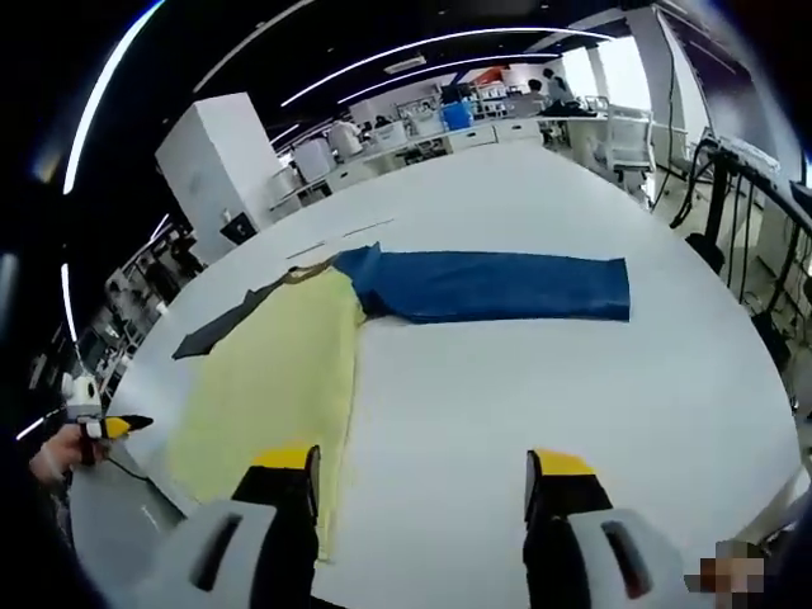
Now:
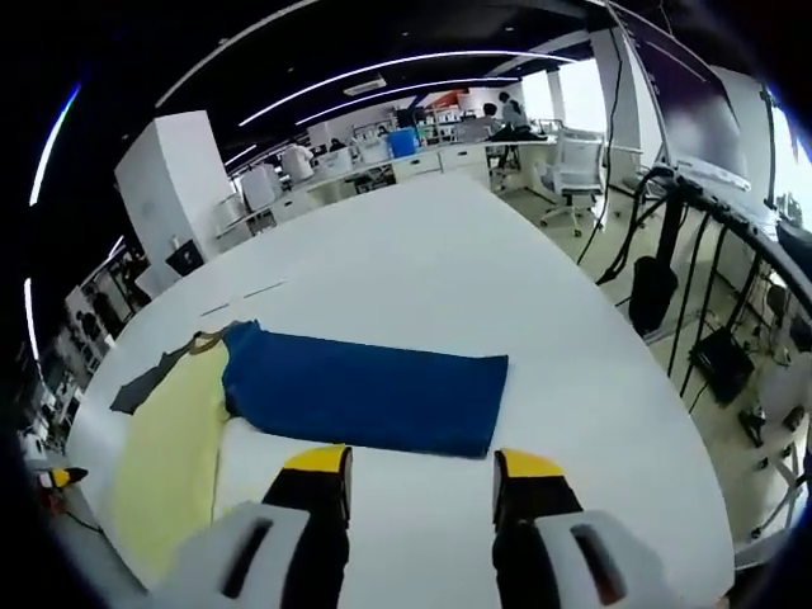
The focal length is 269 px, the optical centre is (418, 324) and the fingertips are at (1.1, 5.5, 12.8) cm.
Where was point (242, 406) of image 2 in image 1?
[392, 302]
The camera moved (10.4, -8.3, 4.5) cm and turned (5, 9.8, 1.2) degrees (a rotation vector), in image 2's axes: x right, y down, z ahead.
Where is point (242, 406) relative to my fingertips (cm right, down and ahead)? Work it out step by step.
In image 1: (392, 302)
Lens distortion: too large to triangulate
Depth by eye ≈ 23.8 cm
Right of the camera ≈ -19.2 cm
Down from the camera ≈ 9.0 cm
Offset = (right, down, depth) - fingertips = (-19.2, 9.0, 23.8) - (1.1, 5.5, 12.8) = (-20.3, 3.5, 11.0) cm
Between the fingers? no
